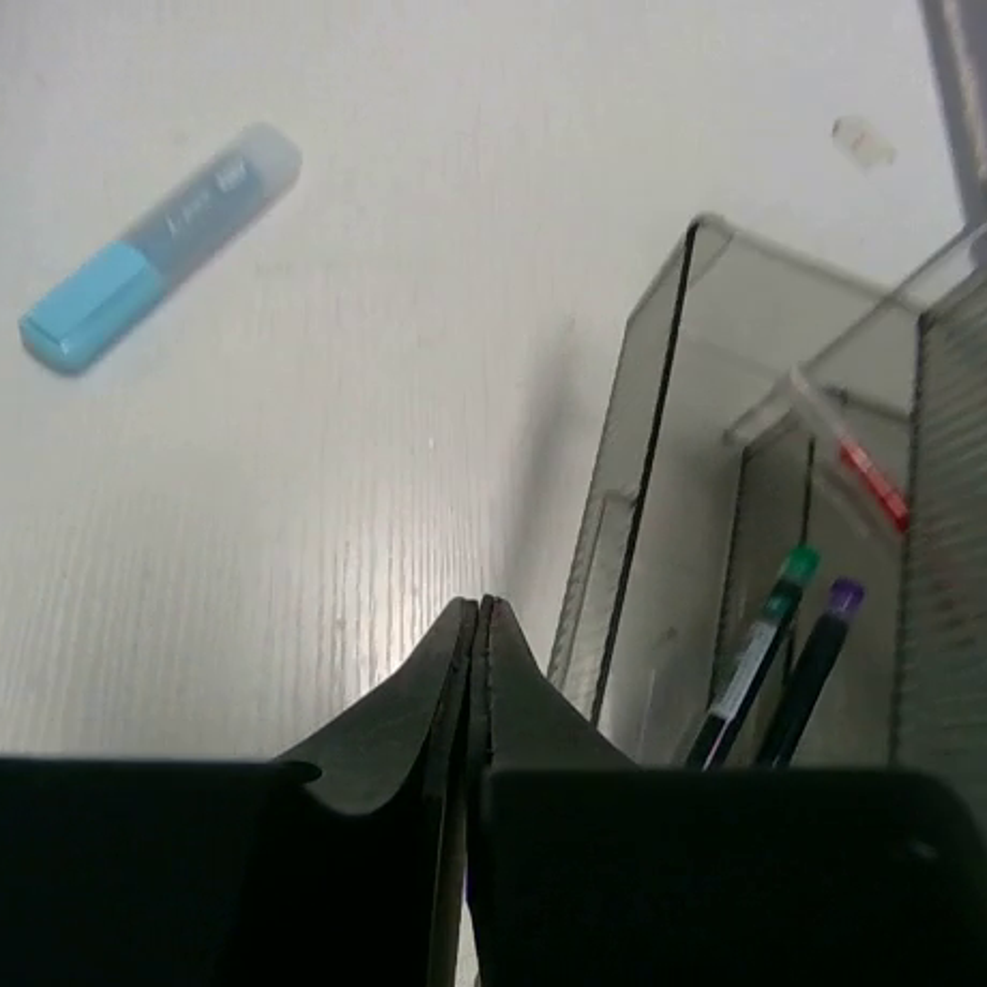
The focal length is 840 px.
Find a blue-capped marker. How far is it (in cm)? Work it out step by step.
Location: (82, 316)
Endpoints: (138, 221), (186, 276)
Span in pixels = √((186 - 138)² + (276 - 221)²) = 73 px
Actual span ≈ 2.3 cm
Distance from the camera = focal length × actual span / span in pixels = 840 × 2.3 / 73 = 26.5 cm
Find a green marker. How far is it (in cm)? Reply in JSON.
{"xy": [764, 638], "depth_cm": 23.8}
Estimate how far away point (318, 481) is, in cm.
28.8
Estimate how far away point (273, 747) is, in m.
0.261
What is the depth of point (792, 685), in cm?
23.6
